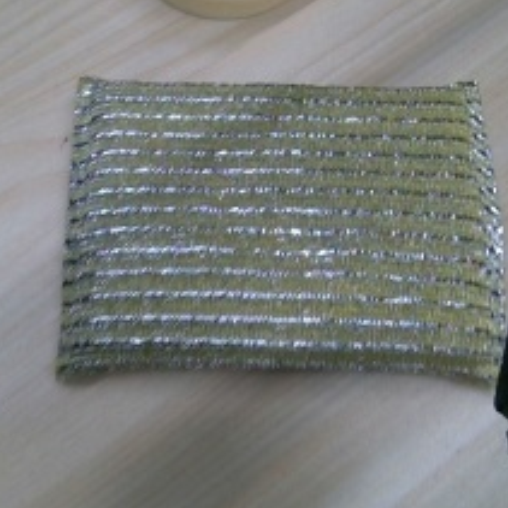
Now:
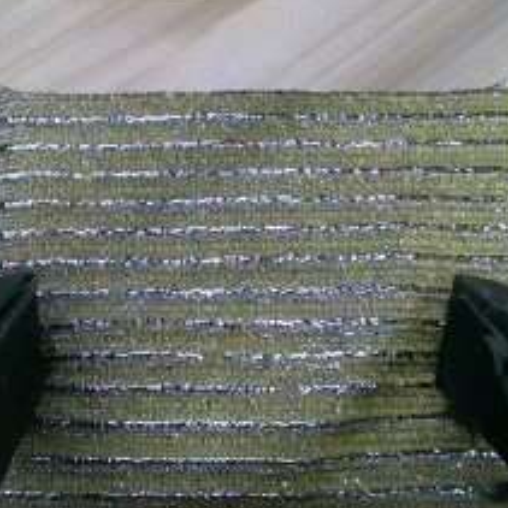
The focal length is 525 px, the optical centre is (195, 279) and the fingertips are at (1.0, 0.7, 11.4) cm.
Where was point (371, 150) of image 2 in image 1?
[356, 124]
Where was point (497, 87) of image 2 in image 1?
[445, 86]
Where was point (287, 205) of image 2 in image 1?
[298, 157]
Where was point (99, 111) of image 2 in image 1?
[169, 94]
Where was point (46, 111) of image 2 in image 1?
[133, 92]
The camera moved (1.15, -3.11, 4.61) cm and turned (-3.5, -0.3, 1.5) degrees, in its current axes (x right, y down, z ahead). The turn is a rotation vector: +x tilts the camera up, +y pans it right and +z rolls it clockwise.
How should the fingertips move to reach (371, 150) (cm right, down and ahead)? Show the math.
In image 1: (356, 124)
Lens distortion: small
Corrected for the turn = (356, 124) rotated by (3.5, 0.3, -1.5) degrees = (358, 84)
Disparity in y = 84 - 150 = -66 px
Pixels from centre = 84 - 279 = -195 px
Depth = (focal length × move down - pixels from centre × move ahead) / disparity = (525 × (-3.11) - (-195) × 4.61) / (-66) = (-1632.75 - (-898.95)) / (-66) = -733.8 / (-66) = 11.1 cm
Right of the camera = (x - centre x) × depth / focal length = (371 - 195) × 11.1 / 525 = 3.7 cm
Down from the camera = (y - centre y) × depth / focal length = (150 - 279) × 11.1 / 525 = -2.7 cm
Offset = (right, down, depth) - fingertips = (3.7, -2.7, 11.1) - (1.0, 0.7, 11.4) = (2.7, -3.4, -0.3) cm
Would the fingertips close on that exact spot? no
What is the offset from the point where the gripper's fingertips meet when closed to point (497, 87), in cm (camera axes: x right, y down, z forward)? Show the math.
In image 1: (445, 86)
Lens distortion: small
Corrected for the turn = (445, 86) rotated by (3.5, 0.3, -1.5) degrees = (449, 41)
Disparity in x = 449 - 497 = -48 px
Pixels from centre = 449 - 195 = 254 px
Depth = (focal length × move right - pixels from centre × move ahead) / disparity = (525 × 1.15 - 254 × 4.61) / (-48) = (603.75 - 1170.94) / (-48) = -567.19 / (-48) = 11.8 cm
Right of the camera = (x - centre x) × depth / focal length = (497 - 195) × 11.8 / 525 = 6.8 cm
Down from the camera = (y - centre y) × depth / focal length = (87 - 279) × 11.8 / 525 = -4.3 cm
Offset = (right, down, depth) - fingertips = (6.8, -4.3, 11.8) - (1.0, 0.7, 11.4) = (5.8, -5.0, 0.4) cm
Would the fingertips close on that exact spot? no
